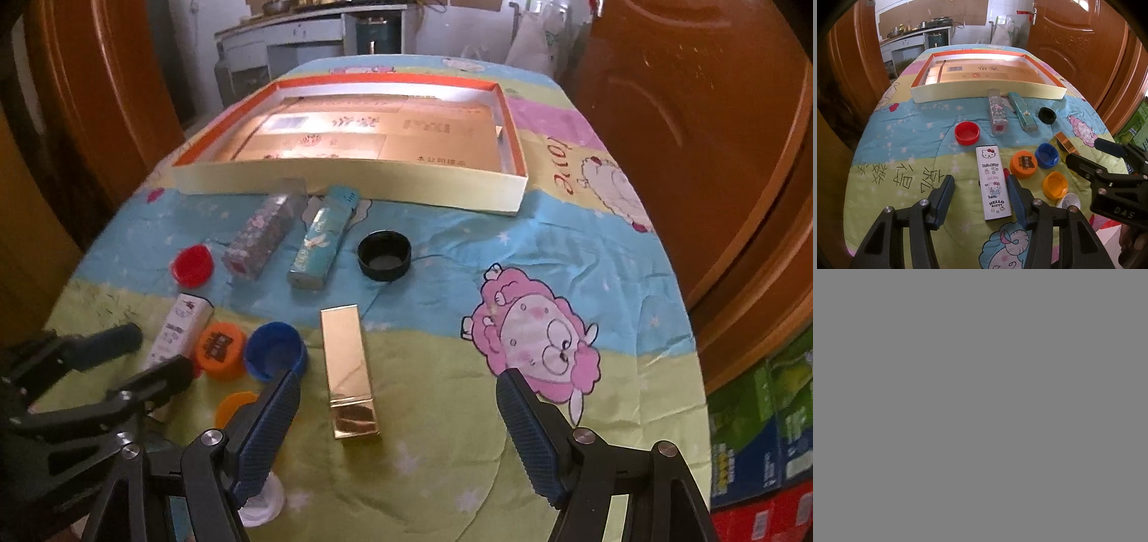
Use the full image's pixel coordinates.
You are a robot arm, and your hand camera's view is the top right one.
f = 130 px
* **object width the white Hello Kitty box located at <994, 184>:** 1.0 inches
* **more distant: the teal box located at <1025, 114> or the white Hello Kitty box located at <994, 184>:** The teal box
